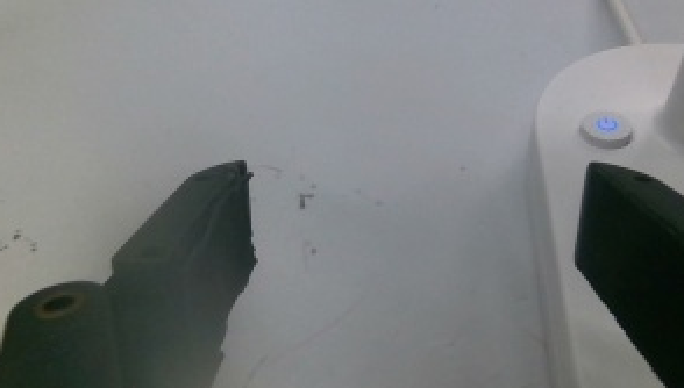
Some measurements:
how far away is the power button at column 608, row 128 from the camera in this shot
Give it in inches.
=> 6.0 in
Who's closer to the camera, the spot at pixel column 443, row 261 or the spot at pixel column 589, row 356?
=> the spot at pixel column 589, row 356
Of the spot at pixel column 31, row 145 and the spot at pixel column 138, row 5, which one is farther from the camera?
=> the spot at pixel column 138, row 5
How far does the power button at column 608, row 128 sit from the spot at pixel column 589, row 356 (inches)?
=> 3.0 in
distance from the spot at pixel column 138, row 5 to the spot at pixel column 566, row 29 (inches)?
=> 10.7 in
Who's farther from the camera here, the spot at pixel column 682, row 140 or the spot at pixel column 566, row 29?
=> the spot at pixel column 566, row 29
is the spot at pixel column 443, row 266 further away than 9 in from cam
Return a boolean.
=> false
